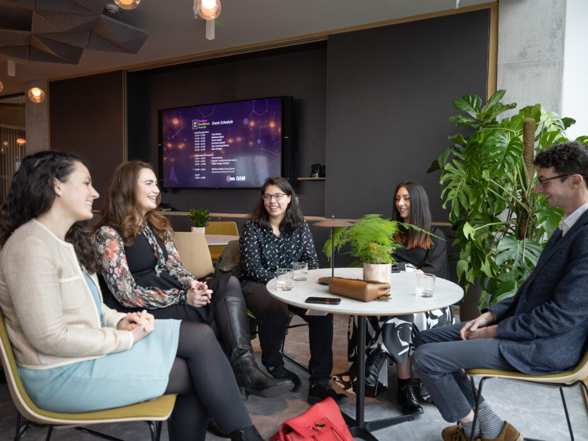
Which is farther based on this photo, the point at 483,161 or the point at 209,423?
the point at 483,161

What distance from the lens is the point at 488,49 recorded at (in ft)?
13.0

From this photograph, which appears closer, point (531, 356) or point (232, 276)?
point (531, 356)

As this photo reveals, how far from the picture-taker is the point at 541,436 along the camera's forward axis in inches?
79.2

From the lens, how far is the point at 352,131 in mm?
4721

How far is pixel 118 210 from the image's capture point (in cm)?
209

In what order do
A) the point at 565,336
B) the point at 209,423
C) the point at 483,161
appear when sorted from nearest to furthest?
the point at 565,336 < the point at 209,423 < the point at 483,161

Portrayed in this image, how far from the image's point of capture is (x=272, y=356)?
239 centimetres

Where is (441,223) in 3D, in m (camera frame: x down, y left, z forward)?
(0.03, -1.57, 4.29)

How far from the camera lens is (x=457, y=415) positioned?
5.57ft

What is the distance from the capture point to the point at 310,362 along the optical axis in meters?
2.48

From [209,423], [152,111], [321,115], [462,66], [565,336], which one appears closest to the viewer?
[565,336]

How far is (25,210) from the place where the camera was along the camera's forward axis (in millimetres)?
1335

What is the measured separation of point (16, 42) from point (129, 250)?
3.92 m

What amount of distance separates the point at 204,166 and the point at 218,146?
0.37 m

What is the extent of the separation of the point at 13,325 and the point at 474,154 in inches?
116

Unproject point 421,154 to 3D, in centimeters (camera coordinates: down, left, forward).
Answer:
(-71, -138, 436)

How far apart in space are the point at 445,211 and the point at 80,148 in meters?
5.96

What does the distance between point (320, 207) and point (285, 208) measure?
2517 millimetres

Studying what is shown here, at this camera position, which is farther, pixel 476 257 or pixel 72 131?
pixel 72 131

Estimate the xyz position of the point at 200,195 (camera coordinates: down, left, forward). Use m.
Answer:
(-0.37, 1.40, 6.18)

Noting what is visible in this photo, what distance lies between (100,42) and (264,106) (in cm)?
198

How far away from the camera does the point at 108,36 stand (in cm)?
440
